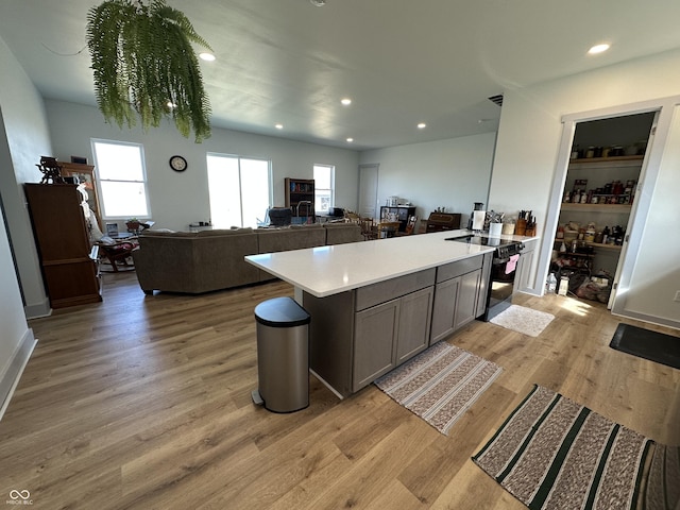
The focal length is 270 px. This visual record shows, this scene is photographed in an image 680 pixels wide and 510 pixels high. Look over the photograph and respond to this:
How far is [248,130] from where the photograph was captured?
6.44 metres

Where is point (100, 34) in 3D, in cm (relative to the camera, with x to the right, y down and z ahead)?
(-87, -80, 97)

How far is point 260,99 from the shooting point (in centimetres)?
431

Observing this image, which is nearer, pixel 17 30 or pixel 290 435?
pixel 290 435

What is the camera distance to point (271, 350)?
164cm

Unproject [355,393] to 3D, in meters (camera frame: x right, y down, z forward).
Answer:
(0.11, 0.99, 1.92)

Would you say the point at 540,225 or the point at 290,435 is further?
the point at 540,225

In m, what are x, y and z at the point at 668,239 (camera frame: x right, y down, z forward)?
(3.56, -0.17, 2.90)

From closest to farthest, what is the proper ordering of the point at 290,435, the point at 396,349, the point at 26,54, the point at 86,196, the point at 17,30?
the point at 290,435
the point at 396,349
the point at 17,30
the point at 26,54
the point at 86,196

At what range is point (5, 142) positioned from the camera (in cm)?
262

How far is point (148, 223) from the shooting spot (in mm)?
5449

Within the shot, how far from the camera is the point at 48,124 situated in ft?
15.0

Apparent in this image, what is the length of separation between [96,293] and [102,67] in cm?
338

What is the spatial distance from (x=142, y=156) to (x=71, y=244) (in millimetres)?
3262

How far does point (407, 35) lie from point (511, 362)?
312cm

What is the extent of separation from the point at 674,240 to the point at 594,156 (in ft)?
5.28

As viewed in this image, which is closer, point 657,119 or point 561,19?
point 561,19

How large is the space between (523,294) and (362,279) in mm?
3531

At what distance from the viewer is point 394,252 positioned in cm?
236

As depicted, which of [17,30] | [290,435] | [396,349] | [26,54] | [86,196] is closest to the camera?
[290,435]

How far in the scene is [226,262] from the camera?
3.78 metres

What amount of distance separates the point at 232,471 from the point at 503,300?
3168 mm

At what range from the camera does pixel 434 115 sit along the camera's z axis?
5.04 m
